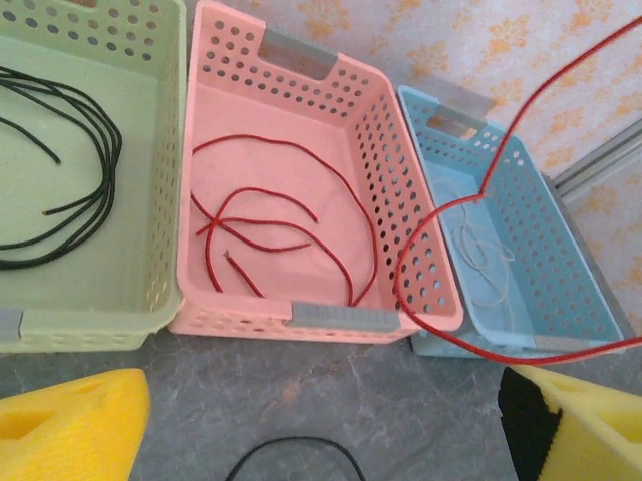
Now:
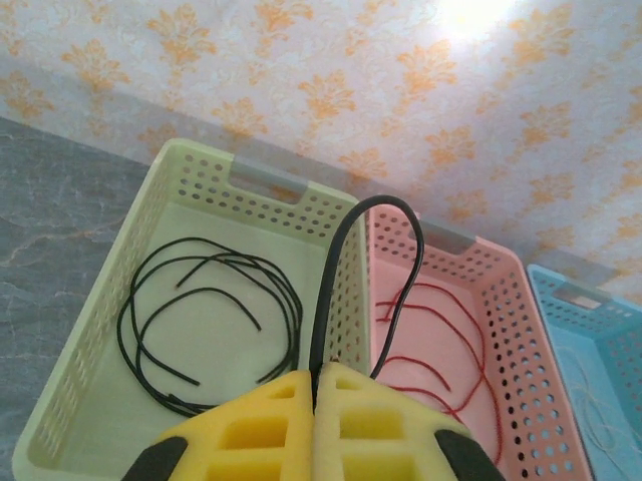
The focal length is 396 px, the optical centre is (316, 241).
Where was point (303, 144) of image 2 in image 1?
out of view
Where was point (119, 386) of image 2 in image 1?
out of view
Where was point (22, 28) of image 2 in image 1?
out of view
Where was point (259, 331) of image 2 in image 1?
[57, 164]
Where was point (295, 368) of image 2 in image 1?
[107, 204]
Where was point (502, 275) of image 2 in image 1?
[372, 100]
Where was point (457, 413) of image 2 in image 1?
[324, 242]
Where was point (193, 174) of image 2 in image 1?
out of view
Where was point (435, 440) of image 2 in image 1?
on the gripper
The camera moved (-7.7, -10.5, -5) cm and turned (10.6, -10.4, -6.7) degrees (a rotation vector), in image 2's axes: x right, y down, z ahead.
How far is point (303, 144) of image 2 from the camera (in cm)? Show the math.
Same point in image 1: out of view, so can't triangulate
Estimated depth ≈ 42.8 cm
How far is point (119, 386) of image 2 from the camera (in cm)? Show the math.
Same point in image 1: out of view, so can't triangulate
Estimated depth ≈ 30.5 cm
